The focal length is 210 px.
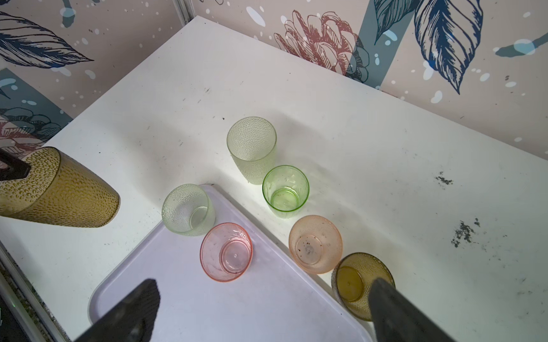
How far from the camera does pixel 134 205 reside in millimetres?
413

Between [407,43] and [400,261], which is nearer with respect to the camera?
[400,261]

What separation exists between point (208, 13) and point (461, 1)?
62.8 cm

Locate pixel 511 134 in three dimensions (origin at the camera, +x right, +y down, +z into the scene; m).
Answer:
(0.471, -0.068, 0.447)

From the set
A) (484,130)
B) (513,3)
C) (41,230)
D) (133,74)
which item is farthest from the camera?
(133,74)

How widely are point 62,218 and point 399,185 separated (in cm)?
51.2

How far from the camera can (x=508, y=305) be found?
0.336 meters

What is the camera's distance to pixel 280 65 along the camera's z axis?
0.559 metres

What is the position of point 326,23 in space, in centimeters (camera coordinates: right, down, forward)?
(11.9, -31.7, 49.0)

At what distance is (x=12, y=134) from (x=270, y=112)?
61.0 centimetres

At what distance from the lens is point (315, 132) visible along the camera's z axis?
471mm

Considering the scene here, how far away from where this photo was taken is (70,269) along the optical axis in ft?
1.203

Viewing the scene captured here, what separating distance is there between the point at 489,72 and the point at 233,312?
1.923 ft

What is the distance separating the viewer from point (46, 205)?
0.217 m

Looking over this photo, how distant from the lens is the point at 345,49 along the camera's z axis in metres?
0.509

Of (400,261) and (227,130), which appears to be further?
(227,130)

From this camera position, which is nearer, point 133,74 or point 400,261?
point 400,261

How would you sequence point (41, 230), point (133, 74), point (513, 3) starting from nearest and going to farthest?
1. point (513, 3)
2. point (41, 230)
3. point (133, 74)

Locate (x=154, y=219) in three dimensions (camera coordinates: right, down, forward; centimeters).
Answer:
(-22.9, 8.6, 40.1)

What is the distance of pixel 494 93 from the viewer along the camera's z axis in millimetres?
416

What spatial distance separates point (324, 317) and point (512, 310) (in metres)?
0.273

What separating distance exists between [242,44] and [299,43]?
0.163 m

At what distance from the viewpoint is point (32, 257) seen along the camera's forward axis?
376mm
